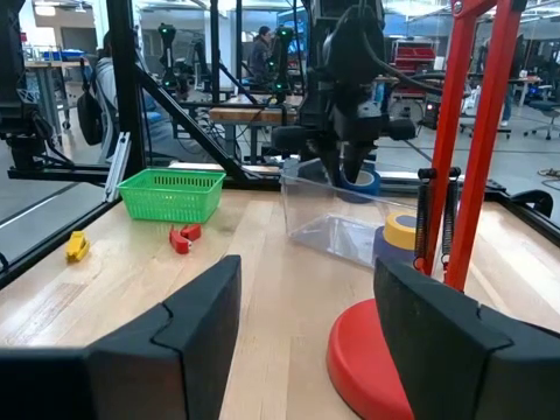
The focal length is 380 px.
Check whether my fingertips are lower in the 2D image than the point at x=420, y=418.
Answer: No.
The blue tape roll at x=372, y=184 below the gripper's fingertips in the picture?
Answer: No.
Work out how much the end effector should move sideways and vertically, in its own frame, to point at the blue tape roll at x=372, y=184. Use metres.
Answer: 0.123 m to the right, 0.098 m down.
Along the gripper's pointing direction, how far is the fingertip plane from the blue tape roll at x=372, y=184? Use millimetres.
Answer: 408 mm.
